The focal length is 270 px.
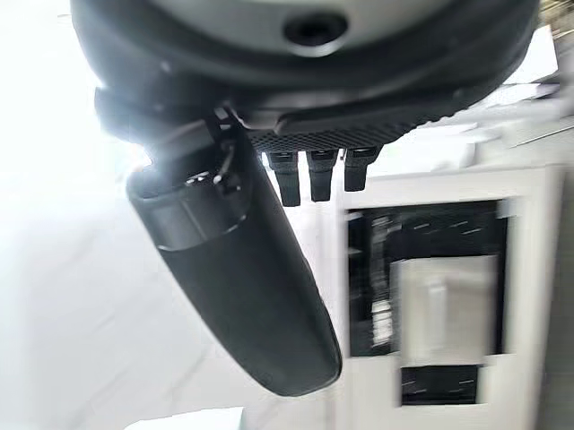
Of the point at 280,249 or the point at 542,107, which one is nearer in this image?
the point at 280,249

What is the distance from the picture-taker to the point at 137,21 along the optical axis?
0.041 meters

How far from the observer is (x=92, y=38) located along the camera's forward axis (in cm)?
4.3

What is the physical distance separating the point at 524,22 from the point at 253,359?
10.3 centimetres

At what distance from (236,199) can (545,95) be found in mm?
1299

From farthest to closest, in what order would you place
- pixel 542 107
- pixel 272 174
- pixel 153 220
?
pixel 542 107 > pixel 272 174 > pixel 153 220

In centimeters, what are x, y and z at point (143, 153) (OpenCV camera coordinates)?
(-3.2, -1.5, 6.0)

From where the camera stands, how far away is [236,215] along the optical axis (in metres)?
0.067

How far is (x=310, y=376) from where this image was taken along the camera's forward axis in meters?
0.097

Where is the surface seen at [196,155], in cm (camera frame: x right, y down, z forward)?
(-2.0, -1.5, 6.1)

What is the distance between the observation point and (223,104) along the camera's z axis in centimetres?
5.5

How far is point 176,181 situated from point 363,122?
1.78 inches

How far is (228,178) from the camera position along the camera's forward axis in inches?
2.53

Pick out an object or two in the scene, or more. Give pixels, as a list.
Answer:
- dishwasher [430,305]

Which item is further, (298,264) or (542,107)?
(542,107)

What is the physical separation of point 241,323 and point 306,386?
4.1cm

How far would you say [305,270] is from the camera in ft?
0.273

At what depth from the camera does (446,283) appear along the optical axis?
2.297ft
